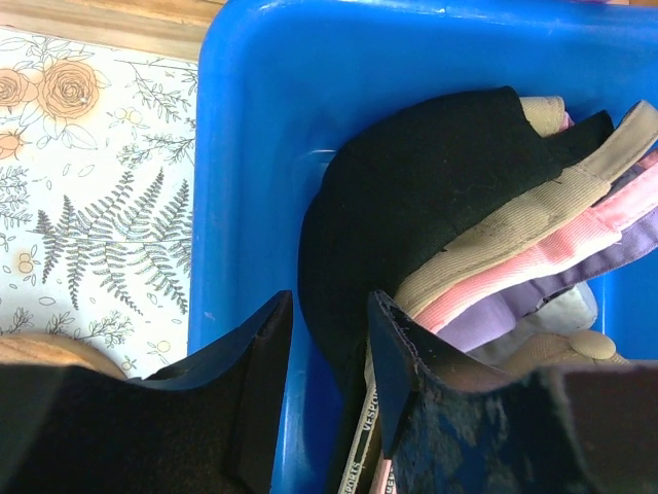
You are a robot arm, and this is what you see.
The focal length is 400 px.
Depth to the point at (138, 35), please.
25.6 centimetres.
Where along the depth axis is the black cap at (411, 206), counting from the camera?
16.4 centimetres.
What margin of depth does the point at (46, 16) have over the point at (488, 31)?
7.7 centimetres.
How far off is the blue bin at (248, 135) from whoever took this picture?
17.0 centimetres.
